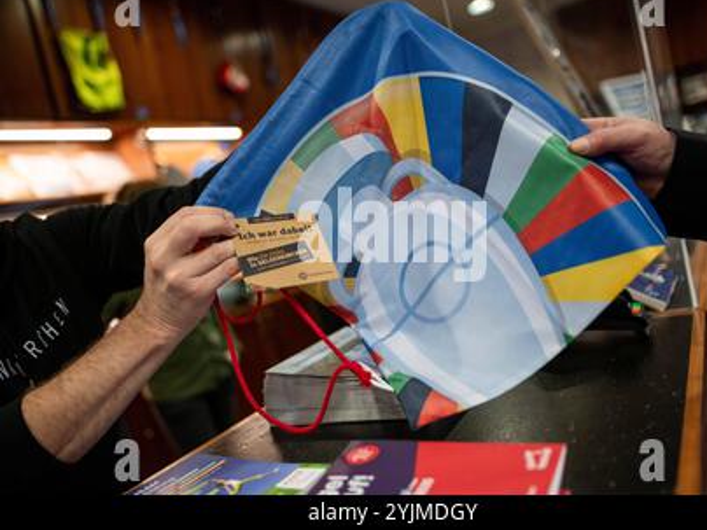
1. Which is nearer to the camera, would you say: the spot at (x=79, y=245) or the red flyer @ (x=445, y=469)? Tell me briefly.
Closer: the red flyer @ (x=445, y=469)
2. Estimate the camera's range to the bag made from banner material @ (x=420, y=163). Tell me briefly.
87.0 cm or so.
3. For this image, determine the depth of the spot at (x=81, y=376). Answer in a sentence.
Its depth is about 90.0 cm.
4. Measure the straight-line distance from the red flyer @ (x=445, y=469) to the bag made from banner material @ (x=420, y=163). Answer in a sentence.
I'd say 27.7 cm.
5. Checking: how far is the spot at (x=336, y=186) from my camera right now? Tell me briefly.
Estimated at 88.2 cm.
